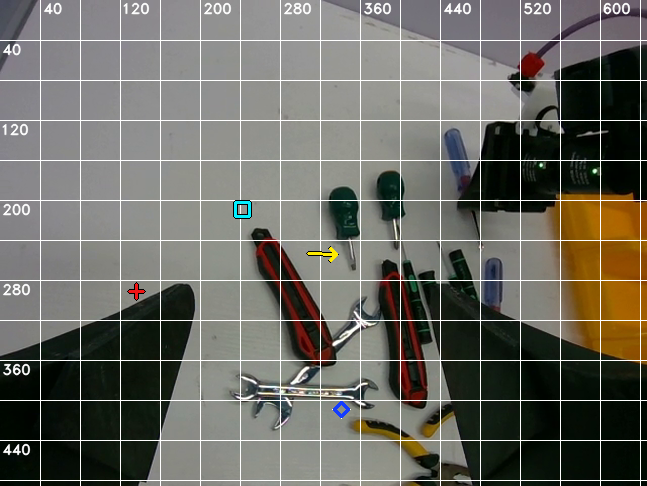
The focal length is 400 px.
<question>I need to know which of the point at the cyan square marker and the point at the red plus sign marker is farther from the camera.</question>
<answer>point at the cyan square marker</answer>
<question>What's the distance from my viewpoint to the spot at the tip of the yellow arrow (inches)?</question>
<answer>17.7</answer>
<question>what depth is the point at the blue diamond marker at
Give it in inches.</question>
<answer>15.3</answer>
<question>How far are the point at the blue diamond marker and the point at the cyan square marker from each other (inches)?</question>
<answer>9.2</answer>
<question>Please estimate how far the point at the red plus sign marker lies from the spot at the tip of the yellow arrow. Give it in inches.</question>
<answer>8.2</answer>
